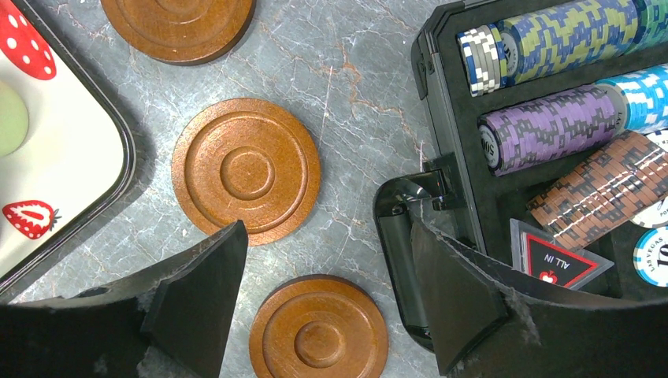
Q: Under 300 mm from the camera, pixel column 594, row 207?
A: yes
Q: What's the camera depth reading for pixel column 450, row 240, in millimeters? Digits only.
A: 119
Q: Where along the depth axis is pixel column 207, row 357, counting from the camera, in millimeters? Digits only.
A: 101
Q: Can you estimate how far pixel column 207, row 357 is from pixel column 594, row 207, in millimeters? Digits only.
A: 207
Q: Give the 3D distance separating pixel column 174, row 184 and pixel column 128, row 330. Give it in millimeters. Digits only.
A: 205
